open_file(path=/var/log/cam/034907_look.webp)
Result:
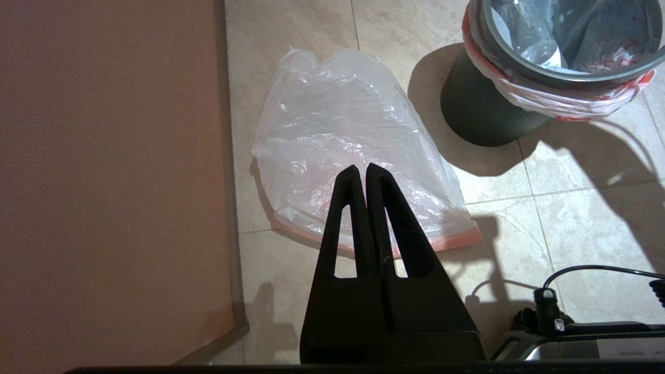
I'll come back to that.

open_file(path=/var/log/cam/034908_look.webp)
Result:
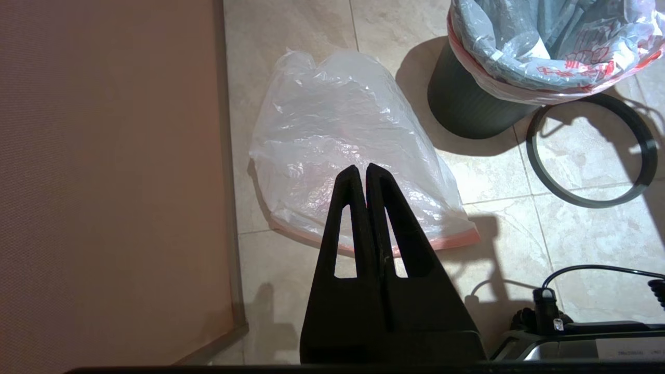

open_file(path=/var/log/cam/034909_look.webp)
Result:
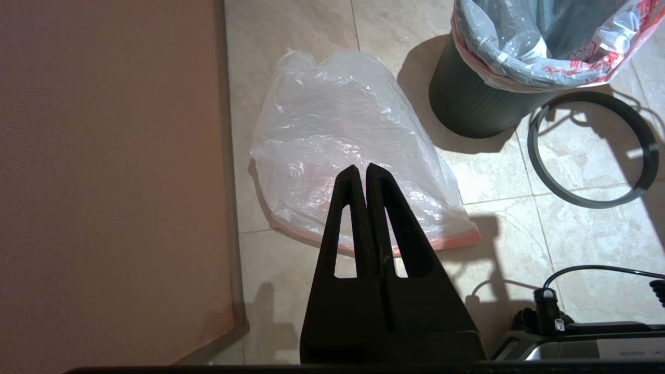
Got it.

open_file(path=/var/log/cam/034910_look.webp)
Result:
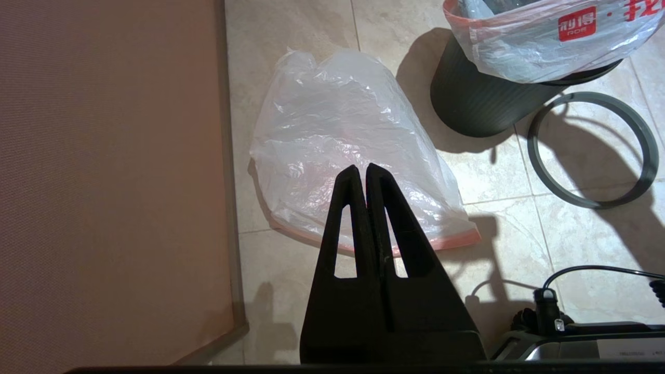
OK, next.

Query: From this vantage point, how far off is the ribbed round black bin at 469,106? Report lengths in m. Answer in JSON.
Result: {"value_m": 0.606}
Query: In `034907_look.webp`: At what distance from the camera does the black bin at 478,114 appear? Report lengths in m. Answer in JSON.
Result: {"value_m": 0.612}
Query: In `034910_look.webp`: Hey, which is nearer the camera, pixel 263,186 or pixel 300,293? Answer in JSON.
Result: {"value": "pixel 263,186"}
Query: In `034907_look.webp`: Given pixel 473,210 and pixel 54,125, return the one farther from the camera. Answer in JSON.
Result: {"value": "pixel 473,210"}
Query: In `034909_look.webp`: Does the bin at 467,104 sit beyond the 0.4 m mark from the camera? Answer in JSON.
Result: {"value": true}
